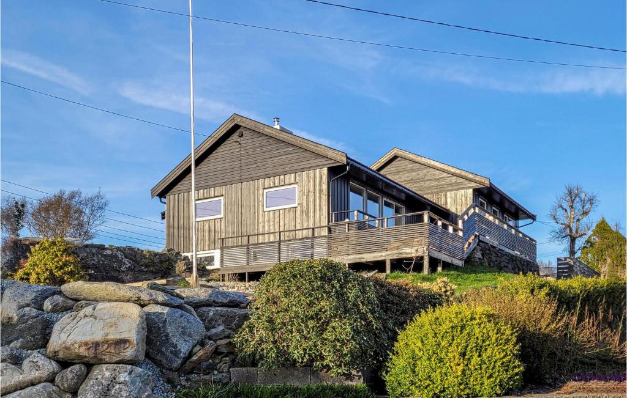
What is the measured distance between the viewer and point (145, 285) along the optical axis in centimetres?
1132

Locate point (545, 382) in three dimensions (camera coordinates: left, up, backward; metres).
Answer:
(-3.84, -3.04, -10.66)

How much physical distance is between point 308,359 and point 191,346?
69.2 inches

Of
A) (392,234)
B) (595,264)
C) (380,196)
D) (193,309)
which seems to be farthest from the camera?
(595,264)

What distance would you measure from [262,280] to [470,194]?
22317mm

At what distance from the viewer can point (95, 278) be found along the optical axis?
21.0 m

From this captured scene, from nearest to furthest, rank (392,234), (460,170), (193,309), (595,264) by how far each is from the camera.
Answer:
(193,309)
(392,234)
(460,170)
(595,264)

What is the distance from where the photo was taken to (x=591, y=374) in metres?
11.1

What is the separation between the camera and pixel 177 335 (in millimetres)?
9453

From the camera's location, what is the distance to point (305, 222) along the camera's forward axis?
23391 mm

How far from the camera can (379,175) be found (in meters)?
24.5

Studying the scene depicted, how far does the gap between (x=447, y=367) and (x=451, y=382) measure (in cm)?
21

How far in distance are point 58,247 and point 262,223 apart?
30.9 ft

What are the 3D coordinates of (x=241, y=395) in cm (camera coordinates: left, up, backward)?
(100, -274, -893)

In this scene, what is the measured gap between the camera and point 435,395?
30.8 ft

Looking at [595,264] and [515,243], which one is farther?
[595,264]

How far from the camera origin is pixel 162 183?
2727 cm

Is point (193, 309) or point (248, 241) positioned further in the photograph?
point (248, 241)

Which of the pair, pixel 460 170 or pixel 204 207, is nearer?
pixel 204 207

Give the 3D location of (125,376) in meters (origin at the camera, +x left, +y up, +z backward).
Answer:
(2.46, -2.33, -8.43)

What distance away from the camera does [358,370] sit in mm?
9938

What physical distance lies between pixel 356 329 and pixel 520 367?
2.45 meters

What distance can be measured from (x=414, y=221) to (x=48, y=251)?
18070 millimetres
